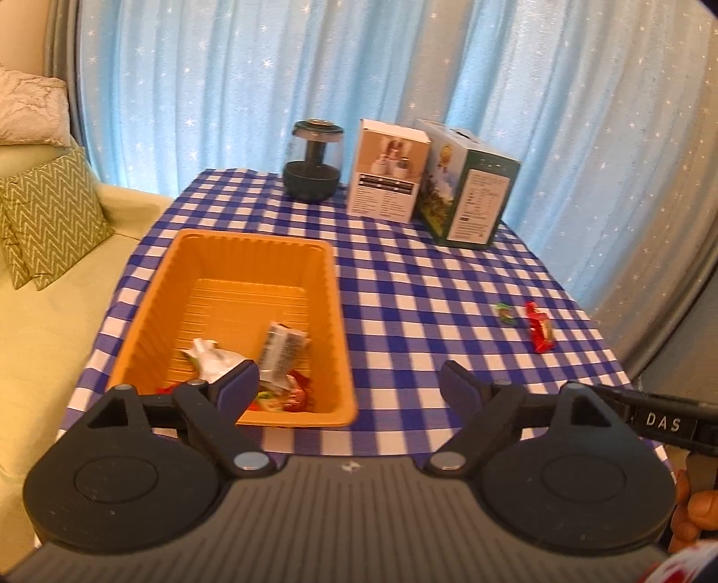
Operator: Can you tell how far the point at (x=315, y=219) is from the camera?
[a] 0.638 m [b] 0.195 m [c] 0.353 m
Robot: a
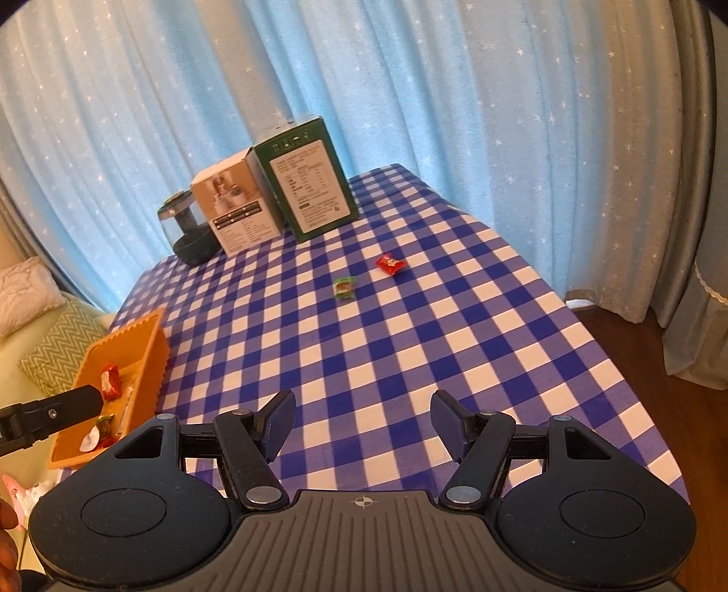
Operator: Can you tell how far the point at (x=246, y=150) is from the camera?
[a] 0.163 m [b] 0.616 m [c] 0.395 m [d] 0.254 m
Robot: b
